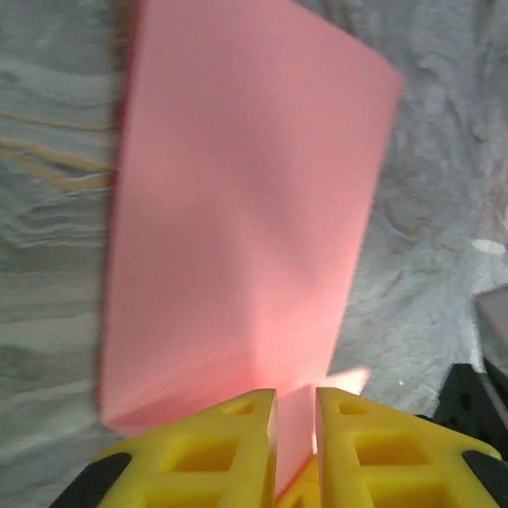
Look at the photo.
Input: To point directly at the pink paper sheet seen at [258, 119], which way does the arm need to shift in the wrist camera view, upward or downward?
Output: up
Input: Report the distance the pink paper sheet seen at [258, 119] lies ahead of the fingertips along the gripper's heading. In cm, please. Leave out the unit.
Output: 4.9
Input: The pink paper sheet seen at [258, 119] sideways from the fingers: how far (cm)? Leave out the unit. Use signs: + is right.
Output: -1.0
